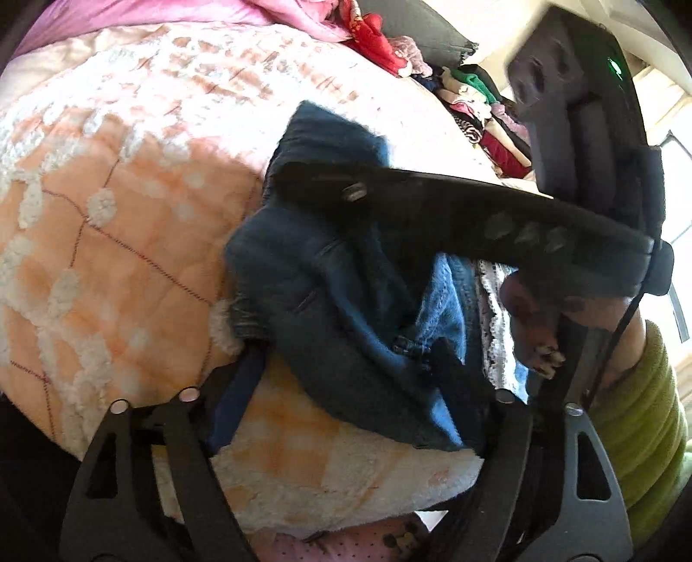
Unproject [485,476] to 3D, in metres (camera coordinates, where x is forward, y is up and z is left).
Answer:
(0.043, -0.047, -0.033)

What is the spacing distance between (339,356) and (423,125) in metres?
0.534

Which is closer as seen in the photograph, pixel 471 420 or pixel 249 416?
pixel 471 420

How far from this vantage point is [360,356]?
0.089 metres

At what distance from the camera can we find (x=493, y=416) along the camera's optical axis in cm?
6.4

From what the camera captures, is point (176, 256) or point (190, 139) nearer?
point (176, 256)

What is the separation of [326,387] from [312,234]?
5.4 cm

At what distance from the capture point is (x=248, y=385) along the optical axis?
8.6 centimetres

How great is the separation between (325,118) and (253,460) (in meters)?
0.146

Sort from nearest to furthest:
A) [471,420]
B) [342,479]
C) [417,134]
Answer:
[471,420], [342,479], [417,134]

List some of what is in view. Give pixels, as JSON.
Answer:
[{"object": "orange-and-white fluffy blanket", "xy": [108, 225]}]

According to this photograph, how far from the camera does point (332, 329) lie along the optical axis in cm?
8.7

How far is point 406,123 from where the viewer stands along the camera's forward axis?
0.373m

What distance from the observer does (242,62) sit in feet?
0.623

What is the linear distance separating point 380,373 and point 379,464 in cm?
7.7

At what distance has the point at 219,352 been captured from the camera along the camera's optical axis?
94 mm

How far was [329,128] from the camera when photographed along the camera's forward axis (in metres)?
0.096

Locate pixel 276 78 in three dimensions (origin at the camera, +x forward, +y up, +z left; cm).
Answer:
(21.3, 20.5, 7.1)
